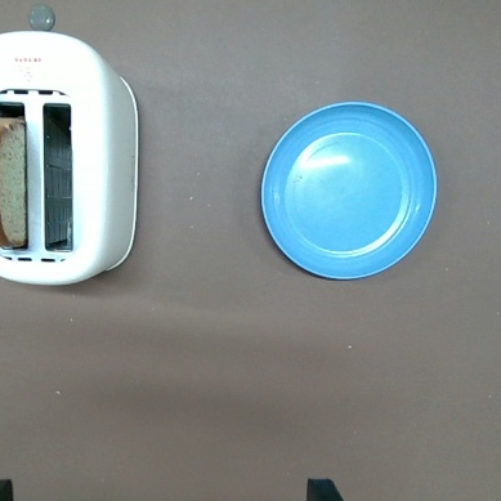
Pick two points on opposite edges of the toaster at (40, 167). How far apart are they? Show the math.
Real size ≈ 22.0 cm
Edges: (35, 284), (46, 31)
Size in the image = √((46 - 35)² + (284 - 31)²) = 253 px
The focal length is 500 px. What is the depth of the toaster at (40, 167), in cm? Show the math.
Distance = focal length · real size / size in the image = 500 · 22.0 / 253 = 43.5 cm
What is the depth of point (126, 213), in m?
0.539
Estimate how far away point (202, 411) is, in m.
0.650
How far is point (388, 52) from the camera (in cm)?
55.7
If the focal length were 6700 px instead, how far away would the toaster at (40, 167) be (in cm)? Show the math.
Distance = focal length · real size / size in the image = 6700 · 22.0 / 253 = 582.6 cm
